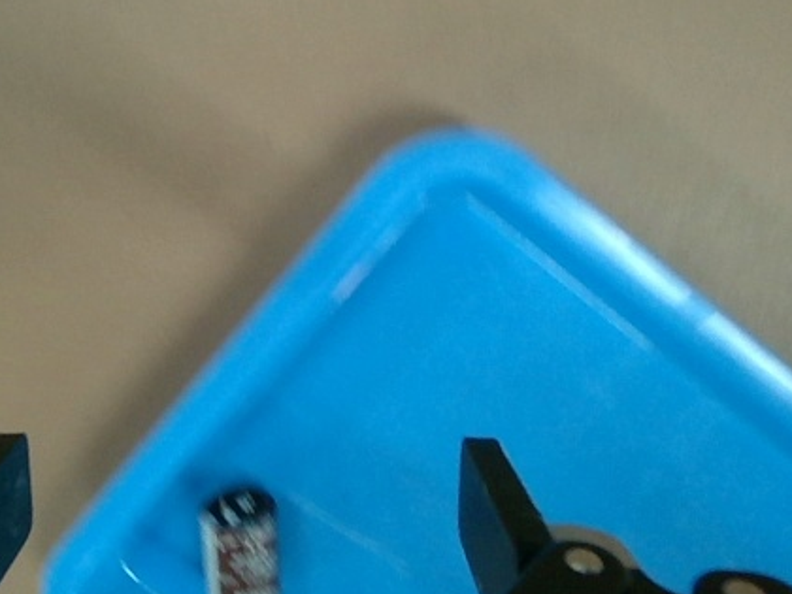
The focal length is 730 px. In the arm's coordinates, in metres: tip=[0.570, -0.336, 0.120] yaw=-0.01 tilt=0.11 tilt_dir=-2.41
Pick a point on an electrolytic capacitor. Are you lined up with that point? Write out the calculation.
Electrolytic capacitor: pixel (240, 517)
Going straight down, the gripper lands at: (280, 341)
Error right in the image ≈ -0.019 m
Error up in the image ≈ -0.077 m
Image right, in the arm's axes = (cos(yaw), sin(yaw)) = (cos(-0.01), sin(-0.01)) = (1.000, -0.010)
Image up, in the arm's axes = (-sin(yaw), cos(yaw)) = (0.010, 1.000)
Move = error right × image right + error up × image up = -0.019 × (1.000, -0.010) + (-0.077) × (0.010, 1.000) = (-0.020, -0.077) m
New position = tip + move = (0.570, -0.336) + (-0.020, -0.077) = (0.550, -0.413) m
Length of the move = √((-0.020)² + (-0.077)²) = 0.080 m
Lined up (within 0.02 m)? 0.080 ≥ 0.02, so no
